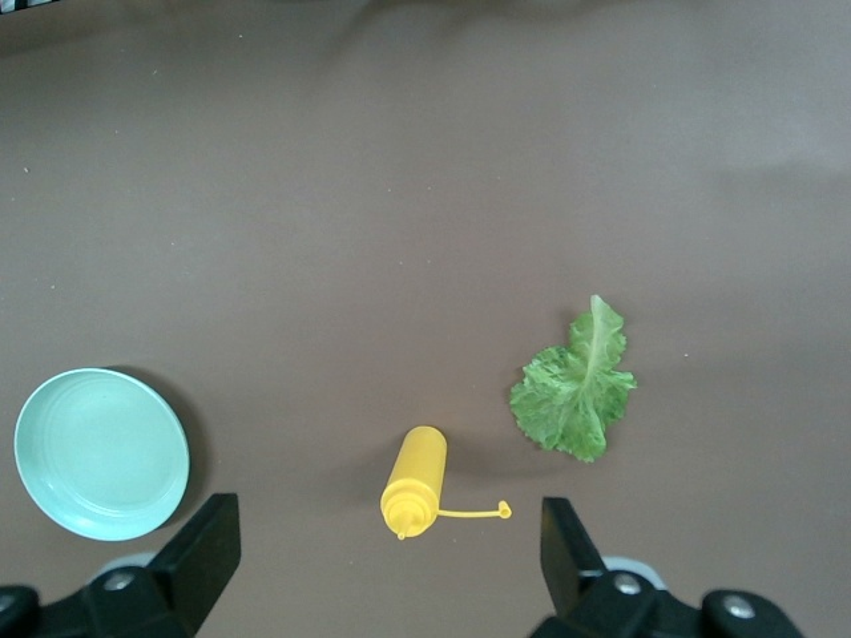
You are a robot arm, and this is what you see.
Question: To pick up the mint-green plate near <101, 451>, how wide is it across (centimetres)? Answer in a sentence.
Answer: The real-world width of the mint-green plate near <101, 451> is close to 20.0 cm.

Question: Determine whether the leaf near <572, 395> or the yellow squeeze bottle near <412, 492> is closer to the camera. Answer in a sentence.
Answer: From the camera's viewpoint, the closer of the leaf near <572, 395> and the yellow squeeze bottle near <412, 492> is the yellow squeeze bottle.

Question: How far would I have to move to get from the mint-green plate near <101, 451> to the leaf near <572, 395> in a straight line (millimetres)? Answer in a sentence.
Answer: In the real scene, the mint-green plate near <101, 451> and the leaf near <572, 395> are separated by 523 mm, point to point.

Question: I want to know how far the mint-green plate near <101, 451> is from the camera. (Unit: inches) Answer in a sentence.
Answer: The mint-green plate near <101, 451> is at a depth of 22.7 in.

